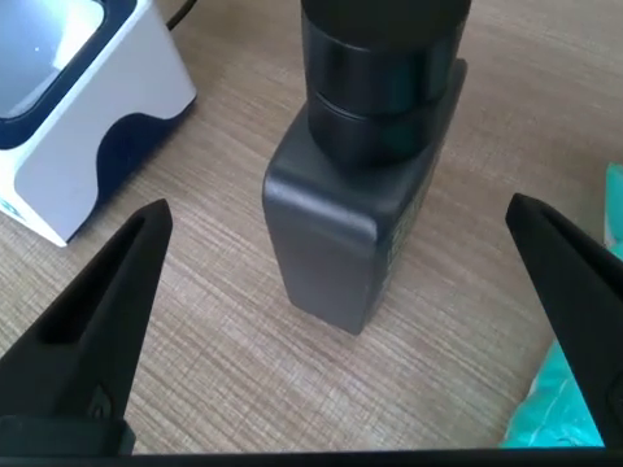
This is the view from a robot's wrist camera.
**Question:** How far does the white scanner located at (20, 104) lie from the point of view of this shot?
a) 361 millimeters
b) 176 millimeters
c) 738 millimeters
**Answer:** b

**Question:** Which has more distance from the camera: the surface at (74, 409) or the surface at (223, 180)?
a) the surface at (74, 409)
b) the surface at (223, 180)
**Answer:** b

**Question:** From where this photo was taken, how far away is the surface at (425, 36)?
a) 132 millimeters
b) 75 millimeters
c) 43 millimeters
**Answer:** b

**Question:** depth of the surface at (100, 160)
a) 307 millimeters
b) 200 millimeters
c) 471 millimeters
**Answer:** b

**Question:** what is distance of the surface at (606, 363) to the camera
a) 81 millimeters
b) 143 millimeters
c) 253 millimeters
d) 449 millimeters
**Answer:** a

